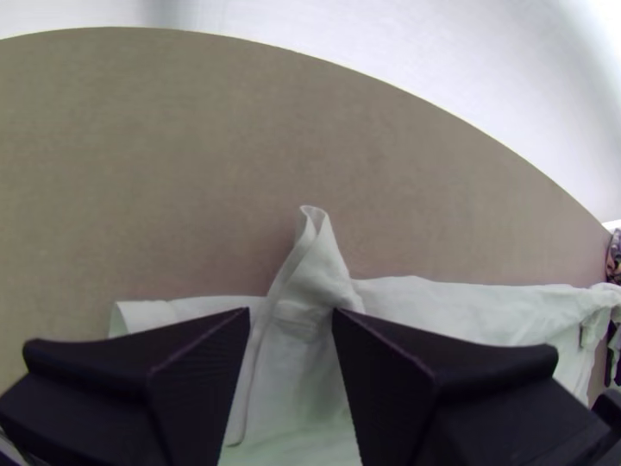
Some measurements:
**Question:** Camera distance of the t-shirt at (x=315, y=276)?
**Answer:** Approx. 12.2 centimetres

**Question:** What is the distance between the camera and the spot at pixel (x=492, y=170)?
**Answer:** Approx. 22.0 centimetres

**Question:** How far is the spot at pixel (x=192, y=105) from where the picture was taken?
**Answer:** Approx. 13.9 centimetres

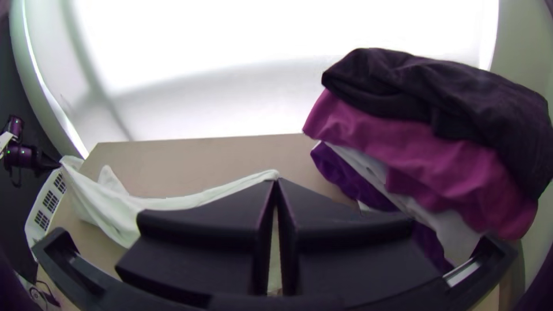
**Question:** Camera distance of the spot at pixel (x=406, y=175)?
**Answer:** Approx. 16.2 centimetres

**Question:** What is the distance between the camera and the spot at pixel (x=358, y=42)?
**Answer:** Approx. 36.1 centimetres

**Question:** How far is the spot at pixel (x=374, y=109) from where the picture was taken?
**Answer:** Approx. 18.7 centimetres

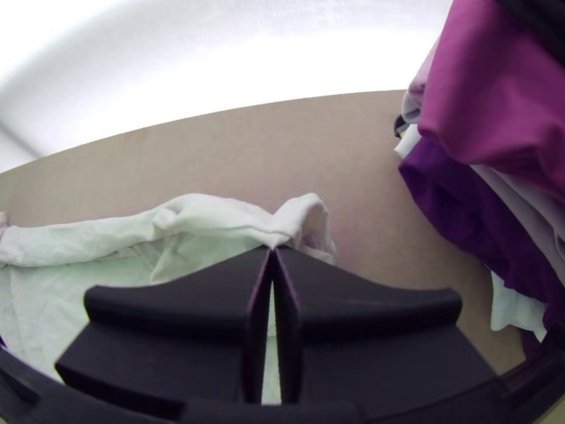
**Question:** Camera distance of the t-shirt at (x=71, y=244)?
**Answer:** Approx. 20.3 centimetres

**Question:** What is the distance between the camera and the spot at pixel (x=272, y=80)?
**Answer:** Approx. 29.0 centimetres

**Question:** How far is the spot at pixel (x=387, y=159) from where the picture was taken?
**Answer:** Approx. 22.7 centimetres

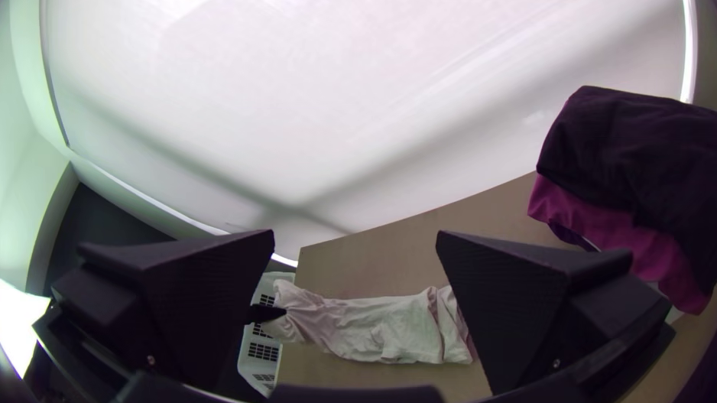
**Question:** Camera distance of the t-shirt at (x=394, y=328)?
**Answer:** Approx. 54.3 centimetres

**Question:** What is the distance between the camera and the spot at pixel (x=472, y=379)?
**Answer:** Approx. 37.1 centimetres

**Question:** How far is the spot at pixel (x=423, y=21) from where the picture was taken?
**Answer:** Approx. 31.0 centimetres

